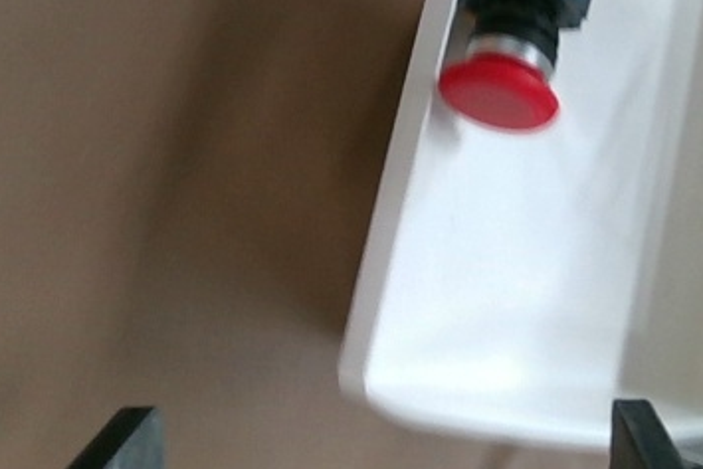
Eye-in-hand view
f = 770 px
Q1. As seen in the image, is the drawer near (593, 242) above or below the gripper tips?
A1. Above.

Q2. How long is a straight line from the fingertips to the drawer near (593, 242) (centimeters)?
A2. 21.6 centimeters.

